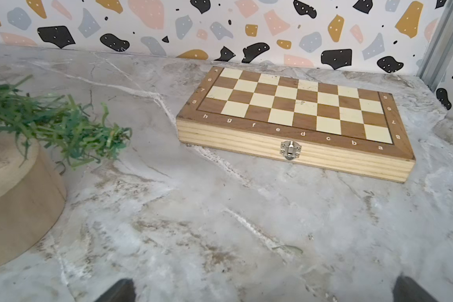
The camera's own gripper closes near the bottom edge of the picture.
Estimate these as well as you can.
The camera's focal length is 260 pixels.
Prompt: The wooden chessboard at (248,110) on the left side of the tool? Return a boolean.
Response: True

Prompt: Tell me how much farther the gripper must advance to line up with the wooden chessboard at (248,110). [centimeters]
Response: Something like 21.0 centimeters.

